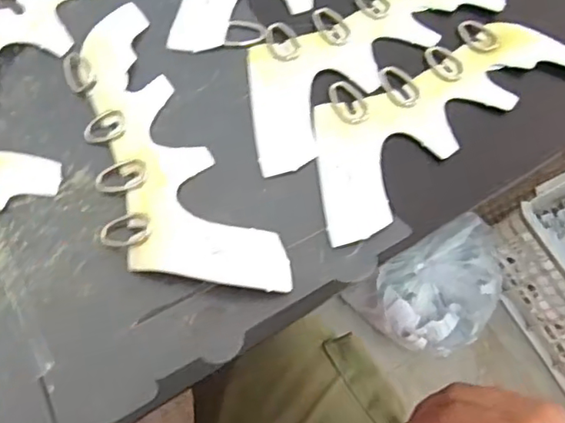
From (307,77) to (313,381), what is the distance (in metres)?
0.253

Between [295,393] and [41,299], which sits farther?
[295,393]

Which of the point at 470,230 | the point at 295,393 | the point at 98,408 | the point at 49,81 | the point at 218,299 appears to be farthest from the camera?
the point at 470,230

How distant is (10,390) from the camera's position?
0.994 feet

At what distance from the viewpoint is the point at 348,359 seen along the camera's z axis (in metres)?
0.504

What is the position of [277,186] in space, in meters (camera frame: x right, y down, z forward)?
(-0.003, -0.015, 0.361)

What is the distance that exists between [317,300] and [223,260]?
2.27 inches

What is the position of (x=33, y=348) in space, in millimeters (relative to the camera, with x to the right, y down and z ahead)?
(-138, 76, 311)

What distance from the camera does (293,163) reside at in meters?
0.365

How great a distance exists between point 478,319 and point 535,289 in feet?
0.432

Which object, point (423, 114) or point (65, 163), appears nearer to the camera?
point (65, 163)

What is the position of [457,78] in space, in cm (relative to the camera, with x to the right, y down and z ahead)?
(11.6, -8.9, 39.8)

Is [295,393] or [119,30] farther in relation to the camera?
[295,393]

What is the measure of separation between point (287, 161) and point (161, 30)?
130mm

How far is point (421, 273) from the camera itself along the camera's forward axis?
3.305 ft

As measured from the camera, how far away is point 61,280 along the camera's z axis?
0.323 meters

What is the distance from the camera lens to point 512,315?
43.81 inches

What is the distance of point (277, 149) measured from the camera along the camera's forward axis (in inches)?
14.49

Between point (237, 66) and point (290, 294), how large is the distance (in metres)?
0.160

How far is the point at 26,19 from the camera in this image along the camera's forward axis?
378 mm

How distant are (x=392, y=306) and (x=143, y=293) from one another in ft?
2.353

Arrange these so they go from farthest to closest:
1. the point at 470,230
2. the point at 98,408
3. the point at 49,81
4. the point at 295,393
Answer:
the point at 470,230, the point at 295,393, the point at 49,81, the point at 98,408

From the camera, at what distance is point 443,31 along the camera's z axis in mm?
413
